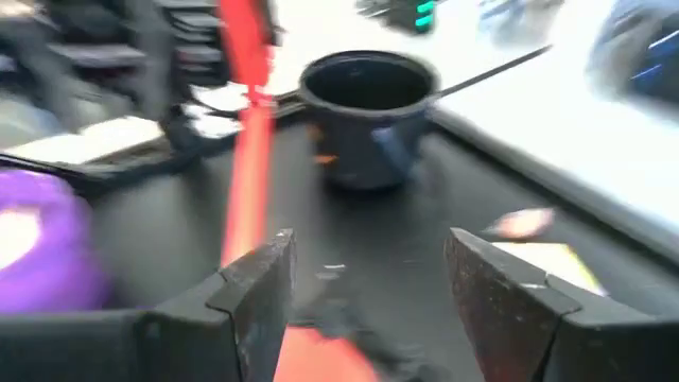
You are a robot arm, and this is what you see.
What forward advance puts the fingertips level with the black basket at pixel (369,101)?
41.6 centimetres along the approach axis.

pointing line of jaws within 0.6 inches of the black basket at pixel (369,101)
No

